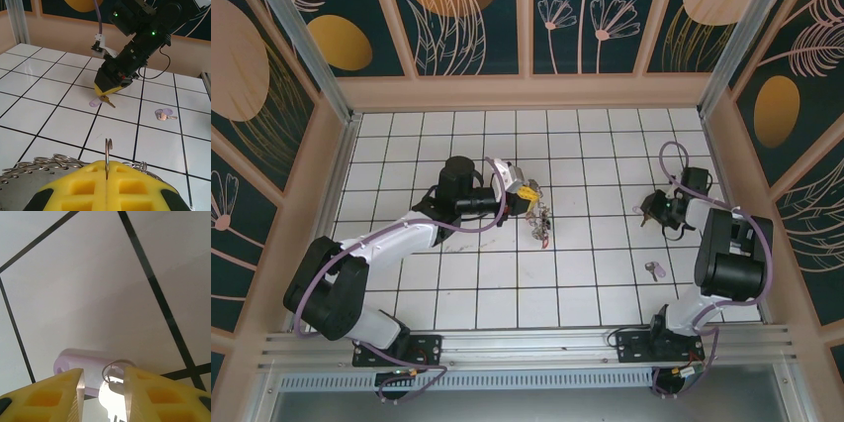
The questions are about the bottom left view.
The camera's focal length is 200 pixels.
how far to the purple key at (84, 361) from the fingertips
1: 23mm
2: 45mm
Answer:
1
